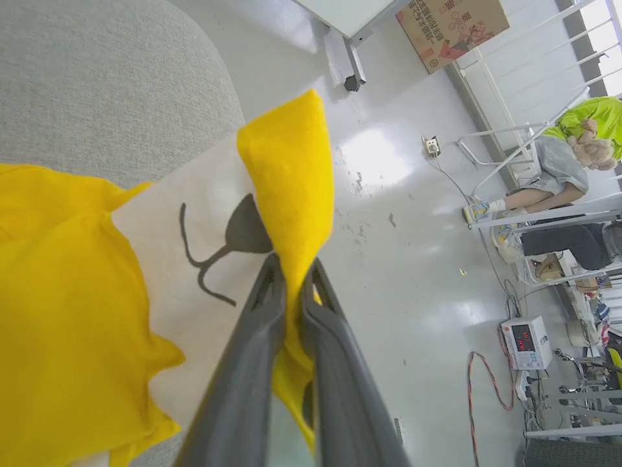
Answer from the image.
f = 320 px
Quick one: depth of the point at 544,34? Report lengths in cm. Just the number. 230.3
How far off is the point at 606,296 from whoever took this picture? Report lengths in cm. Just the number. 295.9
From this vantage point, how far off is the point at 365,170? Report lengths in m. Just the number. 1.218
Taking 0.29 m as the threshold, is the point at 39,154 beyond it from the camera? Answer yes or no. no
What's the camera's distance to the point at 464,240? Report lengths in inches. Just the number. 70.6
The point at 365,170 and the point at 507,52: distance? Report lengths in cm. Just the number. 204.7
